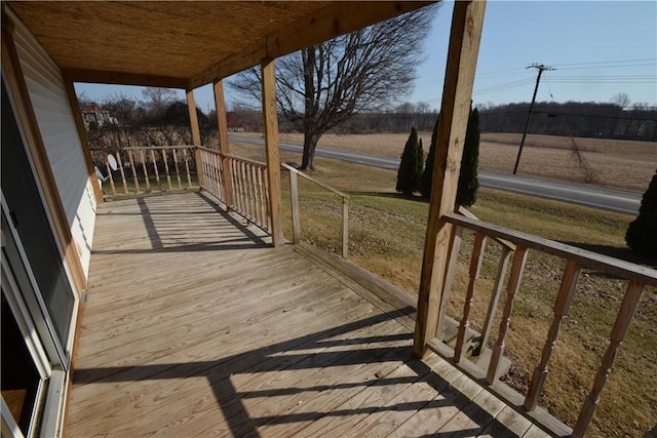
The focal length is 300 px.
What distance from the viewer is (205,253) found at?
3314mm

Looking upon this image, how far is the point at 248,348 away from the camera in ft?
6.51

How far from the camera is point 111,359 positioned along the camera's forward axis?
1.89m

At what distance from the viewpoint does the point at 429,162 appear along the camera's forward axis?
10.1 metres

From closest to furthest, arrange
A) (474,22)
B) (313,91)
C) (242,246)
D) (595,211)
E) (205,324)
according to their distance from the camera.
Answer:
(474,22), (205,324), (242,246), (595,211), (313,91)

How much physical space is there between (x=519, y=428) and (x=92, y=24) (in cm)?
396

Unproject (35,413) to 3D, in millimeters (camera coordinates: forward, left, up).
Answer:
(1331, 1304, -868)

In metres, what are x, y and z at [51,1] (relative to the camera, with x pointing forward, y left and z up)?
(1.98, 1.83, 1.44)

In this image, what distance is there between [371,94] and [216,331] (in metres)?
12.5

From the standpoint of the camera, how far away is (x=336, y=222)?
6.40m

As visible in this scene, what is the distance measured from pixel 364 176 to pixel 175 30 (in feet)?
41.1

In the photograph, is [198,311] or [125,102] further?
[125,102]

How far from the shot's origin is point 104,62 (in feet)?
12.9

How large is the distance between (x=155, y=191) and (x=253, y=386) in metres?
5.31

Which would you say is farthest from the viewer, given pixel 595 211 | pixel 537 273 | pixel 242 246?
pixel 595 211

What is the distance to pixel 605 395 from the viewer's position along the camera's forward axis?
2566mm

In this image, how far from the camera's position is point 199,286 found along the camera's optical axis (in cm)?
268

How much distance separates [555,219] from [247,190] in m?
9.56

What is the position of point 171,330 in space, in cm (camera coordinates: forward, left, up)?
(214, 112, -80)

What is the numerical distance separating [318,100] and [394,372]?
43.0 ft

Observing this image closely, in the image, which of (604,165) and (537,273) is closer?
(537,273)

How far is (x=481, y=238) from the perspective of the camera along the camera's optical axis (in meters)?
1.55

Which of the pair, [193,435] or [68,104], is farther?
[68,104]
